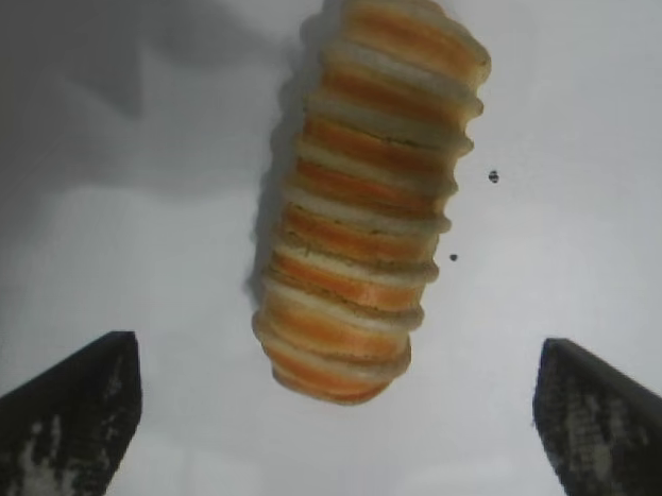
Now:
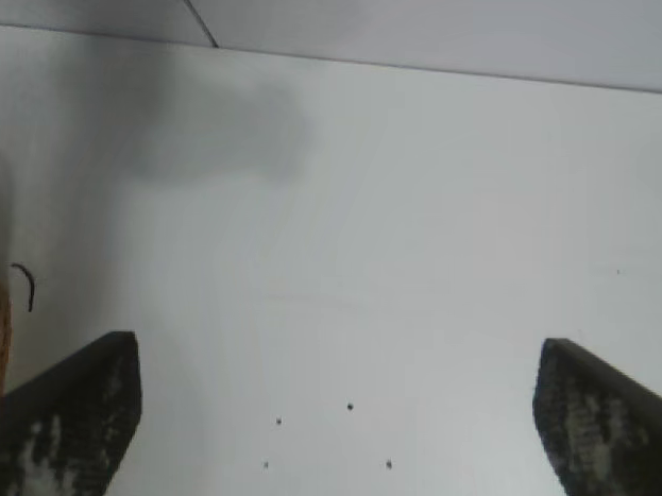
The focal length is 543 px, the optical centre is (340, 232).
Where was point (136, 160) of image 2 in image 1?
out of view
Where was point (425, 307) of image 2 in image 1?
[532, 159]
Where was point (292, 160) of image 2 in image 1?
out of view
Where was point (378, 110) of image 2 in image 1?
out of view
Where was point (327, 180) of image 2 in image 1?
out of view
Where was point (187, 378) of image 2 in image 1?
[70, 314]
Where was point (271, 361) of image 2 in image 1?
[228, 277]
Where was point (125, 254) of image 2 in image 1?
out of view
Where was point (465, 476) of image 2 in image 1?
hidden
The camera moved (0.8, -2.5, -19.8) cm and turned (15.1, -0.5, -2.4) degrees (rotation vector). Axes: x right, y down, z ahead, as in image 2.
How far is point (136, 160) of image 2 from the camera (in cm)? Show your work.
In image 1: out of view, so can't triangulate
Depth: about 40.3 cm
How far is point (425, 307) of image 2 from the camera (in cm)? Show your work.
In image 1: (532, 159)
Lens distortion: small
Corrected for the turn = (532, 159) rotated by (-15.1, 0.5, 2.4) degrees = (538, 311)
Disparity in x = 538 - 425 = 113 px
Pixels from centre = 538 - 340 = 198 px
Depth = (focal length * move right - pixels from centre * move ahead) / disparity = (543 * 0.8 - 198 * (-19.8)) / 113 = (434.4 - (-3920.4)) / 113 = 4354.8 / 113 = 38.5 cm
